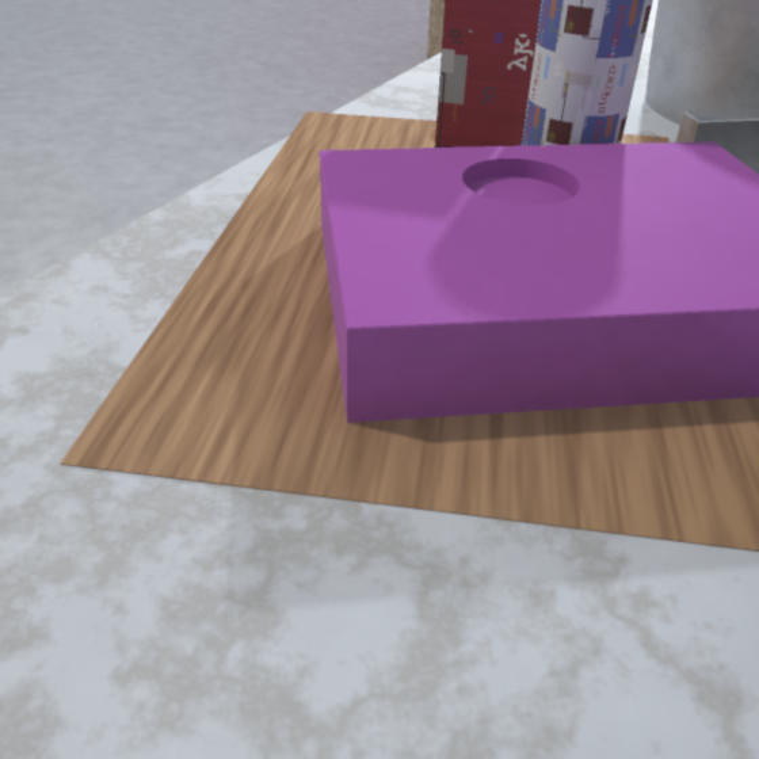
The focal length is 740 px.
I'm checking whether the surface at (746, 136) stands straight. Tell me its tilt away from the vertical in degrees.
0°
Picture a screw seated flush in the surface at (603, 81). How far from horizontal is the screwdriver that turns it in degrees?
0°
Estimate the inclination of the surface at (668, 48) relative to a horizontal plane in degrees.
85°
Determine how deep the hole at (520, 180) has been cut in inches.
0.4 inches
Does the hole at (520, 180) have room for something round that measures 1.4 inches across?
Yes
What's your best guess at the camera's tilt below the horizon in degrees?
38°
